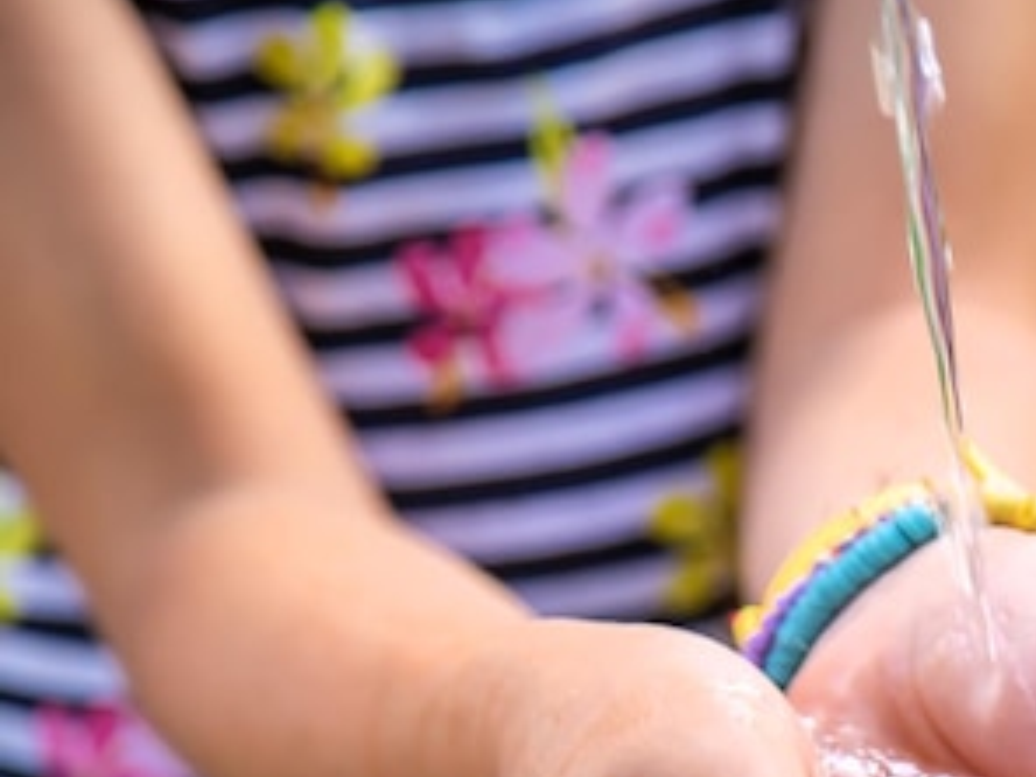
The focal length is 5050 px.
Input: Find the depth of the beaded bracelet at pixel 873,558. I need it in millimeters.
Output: 761
